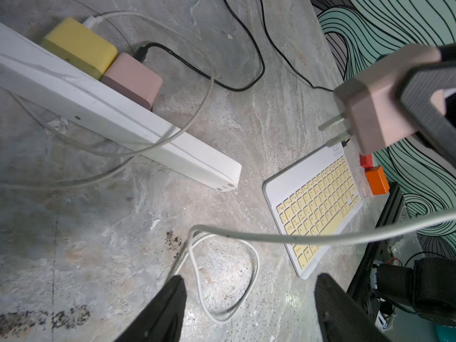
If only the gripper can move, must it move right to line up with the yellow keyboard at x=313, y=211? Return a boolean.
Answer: true
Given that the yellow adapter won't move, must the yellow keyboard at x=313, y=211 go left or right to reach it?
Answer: left
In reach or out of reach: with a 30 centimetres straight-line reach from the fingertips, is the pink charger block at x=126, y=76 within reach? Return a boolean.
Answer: true
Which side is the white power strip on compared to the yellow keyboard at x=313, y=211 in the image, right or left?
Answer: left
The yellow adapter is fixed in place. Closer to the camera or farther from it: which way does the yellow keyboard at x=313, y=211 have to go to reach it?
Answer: closer
